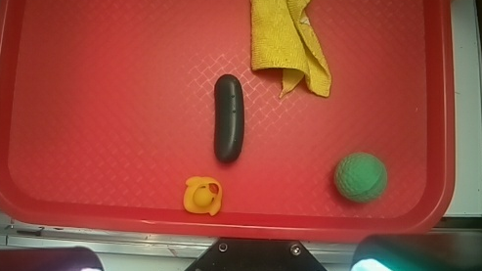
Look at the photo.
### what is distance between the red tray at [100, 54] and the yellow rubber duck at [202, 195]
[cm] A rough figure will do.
16 cm

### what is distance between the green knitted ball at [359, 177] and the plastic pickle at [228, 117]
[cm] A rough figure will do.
11 cm

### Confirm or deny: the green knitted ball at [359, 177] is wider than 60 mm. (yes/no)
No

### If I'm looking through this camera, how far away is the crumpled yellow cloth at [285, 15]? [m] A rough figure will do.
0.27 m

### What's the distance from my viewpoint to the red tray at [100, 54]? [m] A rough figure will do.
0.29 m

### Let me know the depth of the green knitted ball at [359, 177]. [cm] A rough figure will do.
25 cm

